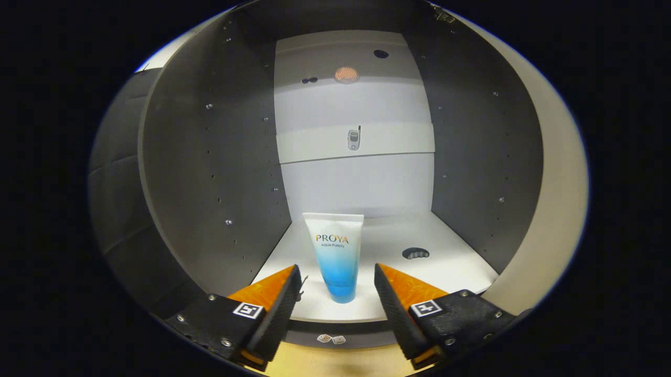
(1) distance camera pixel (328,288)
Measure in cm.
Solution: 15.6
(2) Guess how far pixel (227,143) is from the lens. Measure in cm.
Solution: 17.9
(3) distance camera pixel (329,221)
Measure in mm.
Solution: 124
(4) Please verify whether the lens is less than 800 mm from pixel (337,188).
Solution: yes
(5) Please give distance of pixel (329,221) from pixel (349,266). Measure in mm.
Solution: 53
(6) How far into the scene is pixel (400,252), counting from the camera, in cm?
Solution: 24.7
